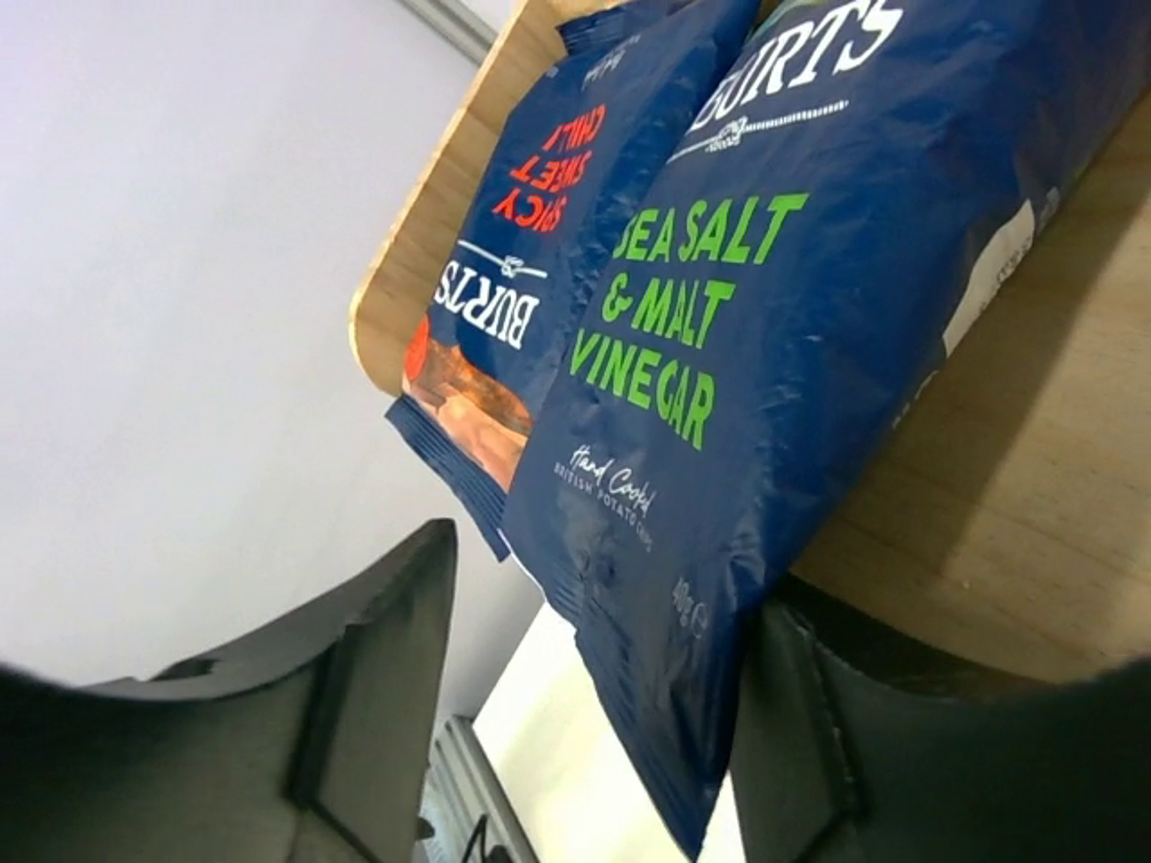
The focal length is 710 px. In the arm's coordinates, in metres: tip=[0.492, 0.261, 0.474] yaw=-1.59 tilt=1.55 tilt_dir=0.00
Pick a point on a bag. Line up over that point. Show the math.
Bag: at (885, 151)
Where the gripper would land: (578, 532)
Gap right in the picture ≈ 0.086 m
Gap up in the picture ≈ 0.018 m
Picture right, in the arm's axes = (cos(yaw), sin(yaw)) = (cos(-1.59), sin(-1.59)) = (-0.019, -1.000)
Picture up, in the arm's axes = (-sin(yaw), cos(yaw)) = (1.000, -0.019)
Move = gap right × picture right + gap up × picture up = 0.086 × (-0.019, -1.000) + 0.018 × (1.000, -0.019) = (0.016, -0.086) m
Goal = tip + move = (0.492, 0.261) + (0.016, -0.086) = (0.508, 0.175) m
Distance to move = √(0.016² + (-0.086)²) = 0.087 m
Already lined up (within 0.02 m)? 0.087 ≥ 0.02, so no
